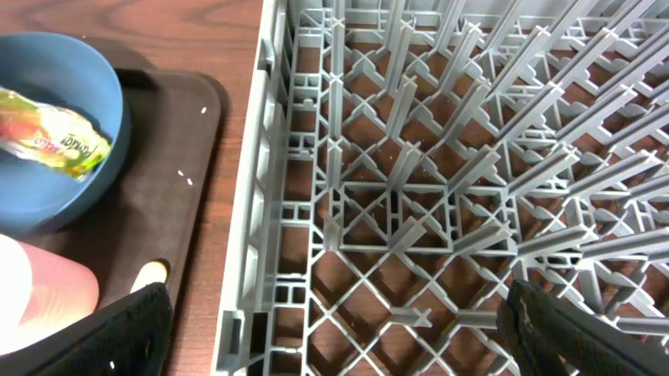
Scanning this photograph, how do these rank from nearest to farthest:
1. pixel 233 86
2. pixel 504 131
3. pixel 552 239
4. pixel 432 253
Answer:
1. pixel 552 239
2. pixel 432 253
3. pixel 504 131
4. pixel 233 86

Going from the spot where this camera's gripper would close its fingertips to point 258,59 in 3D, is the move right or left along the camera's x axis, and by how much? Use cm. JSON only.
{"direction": "left", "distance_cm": 5.1}

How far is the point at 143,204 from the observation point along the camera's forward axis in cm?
30.3

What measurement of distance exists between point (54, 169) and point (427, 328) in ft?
1.181

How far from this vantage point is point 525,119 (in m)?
0.274

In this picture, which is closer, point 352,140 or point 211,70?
point 352,140

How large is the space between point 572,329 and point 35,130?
1.244 ft

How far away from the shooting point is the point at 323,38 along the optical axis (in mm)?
350

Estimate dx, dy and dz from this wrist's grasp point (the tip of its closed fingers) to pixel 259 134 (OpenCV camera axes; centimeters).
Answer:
(-4.7, -6.9, 12.9)

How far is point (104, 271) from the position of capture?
0.282m

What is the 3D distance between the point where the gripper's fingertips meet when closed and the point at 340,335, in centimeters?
18.8

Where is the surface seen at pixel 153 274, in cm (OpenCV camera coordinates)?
(-14.6, 7.2, 27.7)

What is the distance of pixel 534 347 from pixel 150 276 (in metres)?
0.280

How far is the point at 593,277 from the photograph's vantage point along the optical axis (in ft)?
0.878

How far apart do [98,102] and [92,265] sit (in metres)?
0.157

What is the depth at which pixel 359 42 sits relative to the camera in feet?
1.166

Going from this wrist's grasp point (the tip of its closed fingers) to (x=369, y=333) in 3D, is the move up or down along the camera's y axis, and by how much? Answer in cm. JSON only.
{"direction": "down", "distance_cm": 8.1}

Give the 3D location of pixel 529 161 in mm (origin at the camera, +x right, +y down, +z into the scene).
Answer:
(179, -23, 305)

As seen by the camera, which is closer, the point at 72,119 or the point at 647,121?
the point at 647,121

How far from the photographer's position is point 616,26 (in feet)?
1.051

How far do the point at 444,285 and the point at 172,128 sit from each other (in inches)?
11.31

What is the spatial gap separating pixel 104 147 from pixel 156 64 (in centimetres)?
10.9

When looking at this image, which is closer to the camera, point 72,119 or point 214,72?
point 72,119

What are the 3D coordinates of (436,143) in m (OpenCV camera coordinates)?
(0.098, -0.040, 0.318)

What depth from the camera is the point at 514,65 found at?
290 millimetres

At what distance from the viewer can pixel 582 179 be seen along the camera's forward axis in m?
0.278

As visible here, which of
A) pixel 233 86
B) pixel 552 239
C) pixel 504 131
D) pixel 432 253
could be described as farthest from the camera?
pixel 233 86
